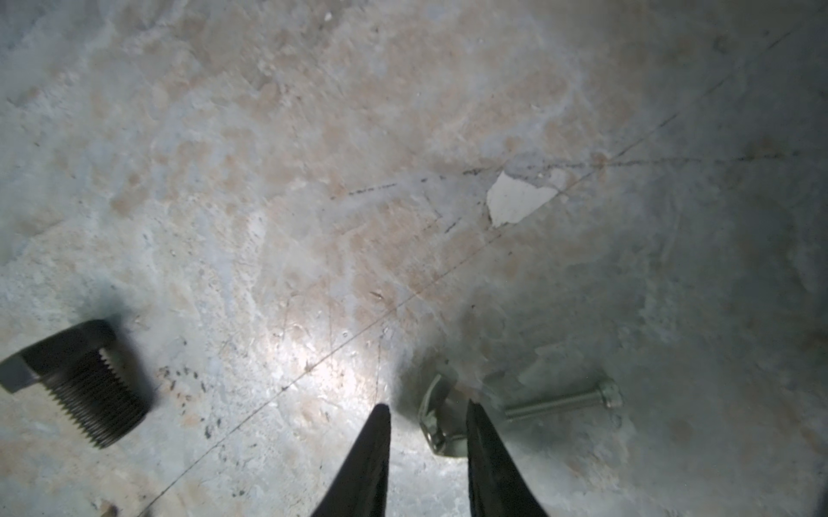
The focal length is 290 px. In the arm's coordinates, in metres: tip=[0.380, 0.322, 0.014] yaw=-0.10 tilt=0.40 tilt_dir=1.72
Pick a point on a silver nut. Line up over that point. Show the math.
Silver nut: at (441, 420)
Where the gripper would land: (422, 406)
Error right in the picture ≈ 0.008 m
Error up in the picture ≈ -0.005 m
Picture right, in the arm's axes = (cos(yaw), sin(yaw)) = (cos(-0.10), sin(-0.10)) = (0.995, -0.100)
Picture up, in the arm's axes = (-sin(yaw), cos(yaw)) = (0.100, 0.995)
Move = error right × picture right + error up × picture up = 0.008 × (0.995, -0.100) + (-0.005) × (0.100, 0.995) = (0.007, -0.006) m
Target = tip + move = (0.380, 0.322) + (0.007, -0.006) = (0.387, 0.316) m
Length of the move = √(0.007² + (-0.006)²) = 0.009 m
Lined up before moving (within 0.02 m)? 0.009 < 0.02, so yes
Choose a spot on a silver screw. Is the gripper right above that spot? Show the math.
Silver screw: at (563, 402)
Where the gripper would land: (422, 406)
Error right in the picture ≈ 0.049 m
Error up in the picture ≈ 0.004 m
Picture right, in the arm's axes = (cos(yaw), sin(yaw)) = (cos(-0.10), sin(-0.10)) = (0.995, -0.100)
Picture up, in the arm's axes = (-sin(yaw), cos(yaw)) = (0.100, 0.995)
Move = error right × picture right + error up × picture up = 0.049 × (0.995, -0.100) + 0.004 × (0.100, 0.995) = (0.049, -0.001) m
Target = tip + move = (0.380, 0.322) + (0.049, -0.001) = (0.429, 0.321) m
Length of the move = √(0.049² + (-0.001)²) = 0.049 m
Lined up (within 0.02 m)? 0.049 ≥ 0.02, so no
